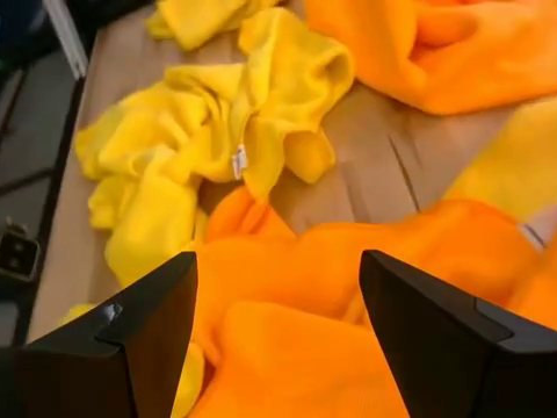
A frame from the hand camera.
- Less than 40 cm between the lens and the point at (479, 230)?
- Yes
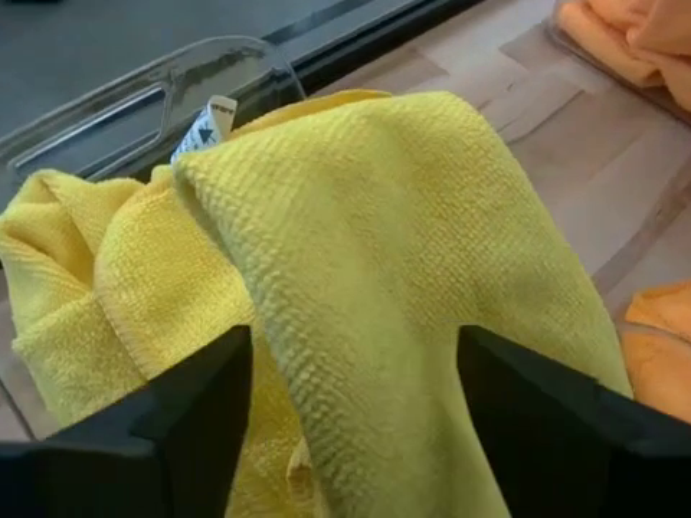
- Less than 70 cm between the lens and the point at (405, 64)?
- Yes
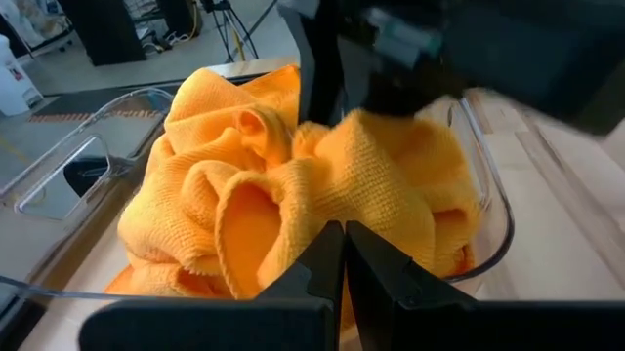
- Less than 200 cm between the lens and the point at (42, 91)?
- No
